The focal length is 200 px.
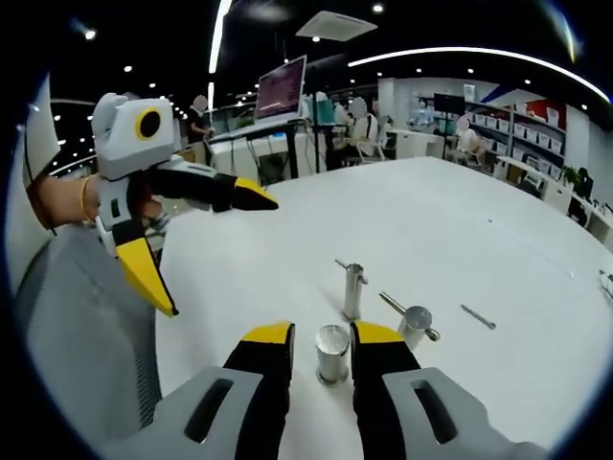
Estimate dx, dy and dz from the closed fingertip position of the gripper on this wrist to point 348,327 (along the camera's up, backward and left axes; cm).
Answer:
(-2.5, -4.8, -2.5)

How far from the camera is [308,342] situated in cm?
16.2

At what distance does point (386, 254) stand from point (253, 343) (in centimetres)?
21.9

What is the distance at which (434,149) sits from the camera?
10.481 ft

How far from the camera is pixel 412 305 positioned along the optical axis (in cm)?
18.6

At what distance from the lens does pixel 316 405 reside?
111mm

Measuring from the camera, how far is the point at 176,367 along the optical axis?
0.412 ft

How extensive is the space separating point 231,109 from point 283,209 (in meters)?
5.434

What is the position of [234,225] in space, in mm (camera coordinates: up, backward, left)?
(16, -356, 153)

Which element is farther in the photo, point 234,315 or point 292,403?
point 234,315

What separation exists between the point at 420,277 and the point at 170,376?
29.1 centimetres

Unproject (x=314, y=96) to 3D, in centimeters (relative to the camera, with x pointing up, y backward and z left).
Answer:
(127.4, -156.6, 1.8)

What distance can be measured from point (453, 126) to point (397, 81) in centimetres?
294.0

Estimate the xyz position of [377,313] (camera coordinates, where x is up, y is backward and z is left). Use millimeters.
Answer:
(-78, -183, -60)

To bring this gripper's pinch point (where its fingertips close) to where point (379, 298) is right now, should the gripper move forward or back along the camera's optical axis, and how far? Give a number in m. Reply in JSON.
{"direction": "forward", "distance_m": 0.074}

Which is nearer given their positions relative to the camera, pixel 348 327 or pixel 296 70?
pixel 348 327

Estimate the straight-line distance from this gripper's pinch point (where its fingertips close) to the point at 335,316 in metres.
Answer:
0.064

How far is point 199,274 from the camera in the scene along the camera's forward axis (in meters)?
0.243

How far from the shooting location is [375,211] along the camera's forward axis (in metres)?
0.374

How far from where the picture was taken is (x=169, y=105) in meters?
0.115

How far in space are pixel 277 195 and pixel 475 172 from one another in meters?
0.879

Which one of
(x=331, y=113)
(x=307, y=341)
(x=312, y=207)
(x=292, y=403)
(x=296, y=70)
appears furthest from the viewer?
(x=331, y=113)

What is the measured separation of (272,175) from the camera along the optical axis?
2.313 meters

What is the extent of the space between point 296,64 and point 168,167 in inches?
25.53

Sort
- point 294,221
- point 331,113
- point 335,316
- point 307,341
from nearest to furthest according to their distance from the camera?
point 307,341
point 335,316
point 294,221
point 331,113

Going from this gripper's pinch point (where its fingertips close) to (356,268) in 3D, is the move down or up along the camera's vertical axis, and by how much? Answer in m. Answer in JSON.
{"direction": "up", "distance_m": 0.036}
